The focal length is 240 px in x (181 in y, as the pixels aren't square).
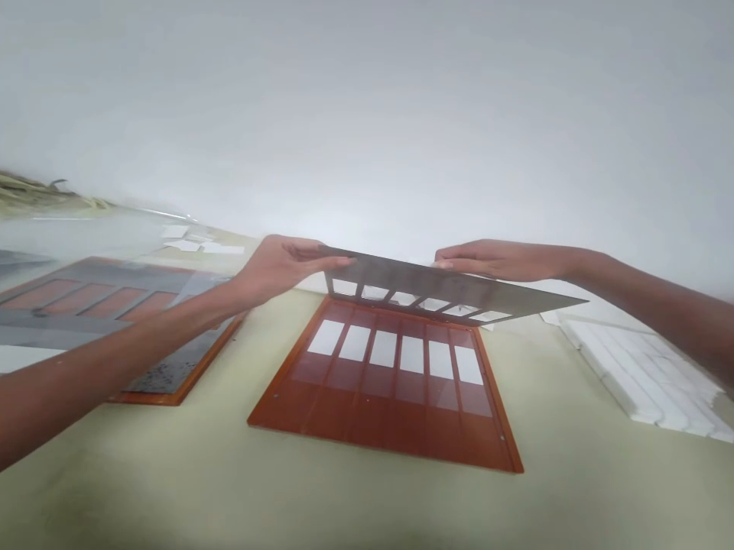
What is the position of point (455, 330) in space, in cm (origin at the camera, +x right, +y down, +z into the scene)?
(16.8, 13.9, 44.7)

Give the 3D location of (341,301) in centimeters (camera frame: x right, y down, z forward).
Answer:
(-4.7, 6.5, 45.8)

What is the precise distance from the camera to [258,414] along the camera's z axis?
0.270m

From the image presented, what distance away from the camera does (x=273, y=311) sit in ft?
1.417

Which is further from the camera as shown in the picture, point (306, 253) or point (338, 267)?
point (306, 253)

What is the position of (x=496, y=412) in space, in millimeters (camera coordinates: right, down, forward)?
(171, 243, 312)

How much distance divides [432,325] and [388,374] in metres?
0.153

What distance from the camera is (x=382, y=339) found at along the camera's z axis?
397 mm

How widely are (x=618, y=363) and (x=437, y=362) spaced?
36.5cm

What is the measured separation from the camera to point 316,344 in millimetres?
367

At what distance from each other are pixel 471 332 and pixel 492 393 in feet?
0.446

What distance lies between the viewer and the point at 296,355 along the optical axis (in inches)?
13.56

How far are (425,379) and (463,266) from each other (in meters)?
0.236

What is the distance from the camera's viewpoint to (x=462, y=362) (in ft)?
1.248

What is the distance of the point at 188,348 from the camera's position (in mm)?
331

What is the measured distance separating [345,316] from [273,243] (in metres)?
0.233

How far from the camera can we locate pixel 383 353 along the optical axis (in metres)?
0.371

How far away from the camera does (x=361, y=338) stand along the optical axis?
0.392 meters

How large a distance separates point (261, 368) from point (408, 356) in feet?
0.681
